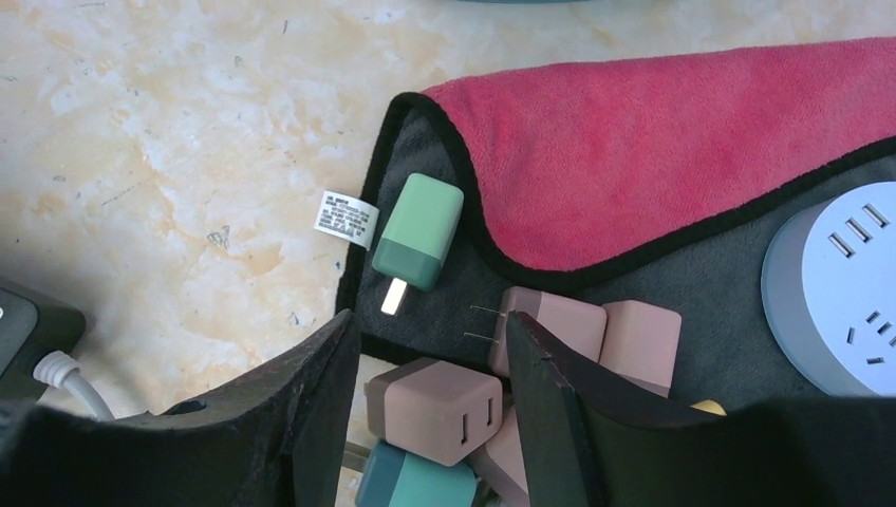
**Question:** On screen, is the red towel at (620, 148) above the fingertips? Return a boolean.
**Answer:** True

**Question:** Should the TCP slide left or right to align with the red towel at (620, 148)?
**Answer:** Right

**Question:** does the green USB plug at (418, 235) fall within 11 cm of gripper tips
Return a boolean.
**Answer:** True

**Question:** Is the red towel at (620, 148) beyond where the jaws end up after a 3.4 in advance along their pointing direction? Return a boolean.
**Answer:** True

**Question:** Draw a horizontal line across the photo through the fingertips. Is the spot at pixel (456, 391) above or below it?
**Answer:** Below

